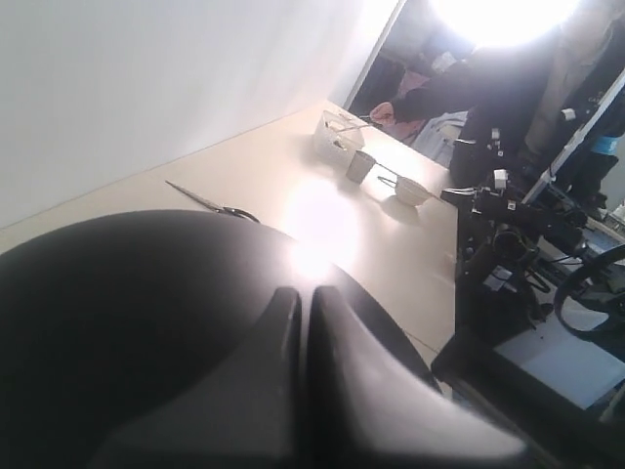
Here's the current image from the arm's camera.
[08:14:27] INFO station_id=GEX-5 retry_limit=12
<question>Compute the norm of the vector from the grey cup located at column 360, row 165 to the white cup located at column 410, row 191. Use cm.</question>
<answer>16.7 cm</answer>
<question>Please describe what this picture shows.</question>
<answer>A tilted view shows a pale table beside a plain white wall, with scissors, small containers and a robot gripper near the far end, and a large dark rounded shape in the foreground.</answer>
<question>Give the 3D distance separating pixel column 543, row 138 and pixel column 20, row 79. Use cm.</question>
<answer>124.5 cm</answer>
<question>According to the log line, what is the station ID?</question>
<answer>GEX-5</answer>
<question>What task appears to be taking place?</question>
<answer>A robot gripper appears to be handling a small cup or strainer on the table.</answer>
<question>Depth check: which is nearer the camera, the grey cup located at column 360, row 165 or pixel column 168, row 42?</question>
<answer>pixel column 168, row 42</answer>
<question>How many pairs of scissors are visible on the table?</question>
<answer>One pair</answer>
